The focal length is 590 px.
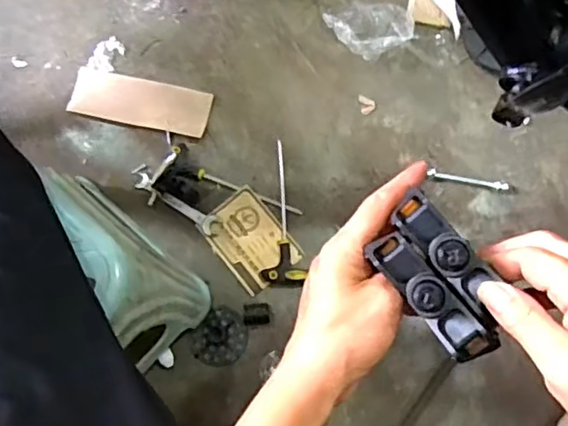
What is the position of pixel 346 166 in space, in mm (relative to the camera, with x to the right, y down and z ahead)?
(90, -67, 845)

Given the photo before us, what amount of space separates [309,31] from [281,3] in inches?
2.55

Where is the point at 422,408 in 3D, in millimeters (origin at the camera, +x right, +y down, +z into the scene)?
(178, 251, 759)

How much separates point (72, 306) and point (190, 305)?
0.234 m

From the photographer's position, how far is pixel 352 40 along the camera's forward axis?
2.833 ft

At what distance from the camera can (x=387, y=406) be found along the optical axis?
76.1 centimetres

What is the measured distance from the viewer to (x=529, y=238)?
1.188 ft

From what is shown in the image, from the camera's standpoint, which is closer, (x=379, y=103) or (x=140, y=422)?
(x=140, y=422)

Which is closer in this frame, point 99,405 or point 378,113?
point 99,405

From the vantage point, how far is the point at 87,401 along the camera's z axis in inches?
17.87

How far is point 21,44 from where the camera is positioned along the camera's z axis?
89.1 centimetres

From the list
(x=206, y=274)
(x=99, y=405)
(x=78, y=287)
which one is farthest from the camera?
(x=206, y=274)

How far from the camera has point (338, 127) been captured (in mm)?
856

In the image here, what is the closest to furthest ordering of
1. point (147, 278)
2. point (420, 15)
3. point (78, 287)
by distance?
point (78, 287) < point (147, 278) < point (420, 15)

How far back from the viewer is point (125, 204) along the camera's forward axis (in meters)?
0.809

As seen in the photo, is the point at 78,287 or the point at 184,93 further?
the point at 184,93

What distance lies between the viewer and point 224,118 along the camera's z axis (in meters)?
0.861

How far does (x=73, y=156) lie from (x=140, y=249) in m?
0.293

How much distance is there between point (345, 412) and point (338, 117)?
409 millimetres

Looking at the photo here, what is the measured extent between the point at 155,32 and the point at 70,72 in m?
0.141

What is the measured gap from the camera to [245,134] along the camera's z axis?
854 millimetres

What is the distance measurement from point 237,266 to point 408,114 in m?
0.330

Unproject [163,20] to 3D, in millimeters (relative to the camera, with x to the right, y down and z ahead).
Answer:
(-184, -295, 898)
